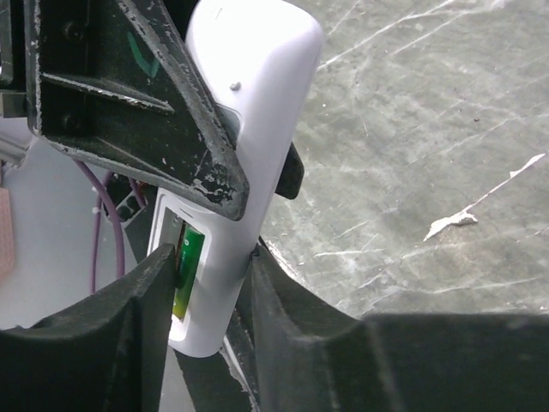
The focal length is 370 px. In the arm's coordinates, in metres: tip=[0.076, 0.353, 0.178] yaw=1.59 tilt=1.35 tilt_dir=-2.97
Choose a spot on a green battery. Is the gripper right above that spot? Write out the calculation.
Green battery: pixel (193, 238)
Where the gripper would land: (212, 251)
Gap right in the picture ~ 0.005 m (as if seen from straight overhead; perspective puts the point's pixel left of the landing spot)
Gap up in the picture ~ -0.001 m
Picture right, in the arm's axes = (cos(yaw), sin(yaw)) = (cos(1.59), sin(1.59)) = (-0.019, 1.000)
Picture up, in the arm's axes = (-sin(yaw), cos(yaw)) = (-1.000, -0.019)
Move = gap right * picture right + gap up * picture up = 0.005 * (-0.019, 1.000) + (-0.001) * (-1.000, -0.019) = (0.001, 0.005) m
Goal = tip + move = (0.076, 0.353) + (0.001, 0.005) = (0.077, 0.358) m
Distance to move = sqrt(0.001**2 + 0.005**2) = 0.005 m
Lined up (within 0.02 m)? 0.005 < 0.02, so yes
